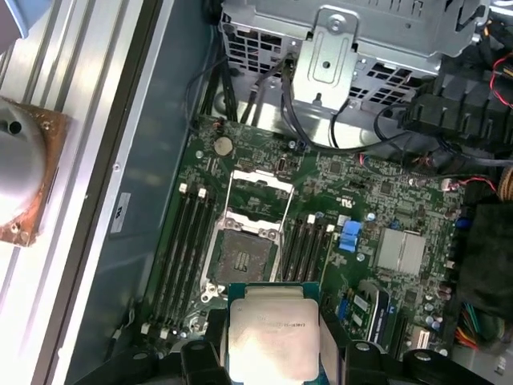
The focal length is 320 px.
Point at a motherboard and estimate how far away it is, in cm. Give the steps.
Location: (264, 208)
Opposite edges: (163, 227), (449, 248)
Apparent size = √((449 − 163)² + (248 − 227)²) = 287 px
Real size ≈ 30.6 cm
Distance from the camera = focal length × real size / apparent size = 320 × 30.6 / 287 = 34.1 cm
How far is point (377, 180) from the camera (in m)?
0.342
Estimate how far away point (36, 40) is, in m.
0.374
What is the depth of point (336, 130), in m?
0.359
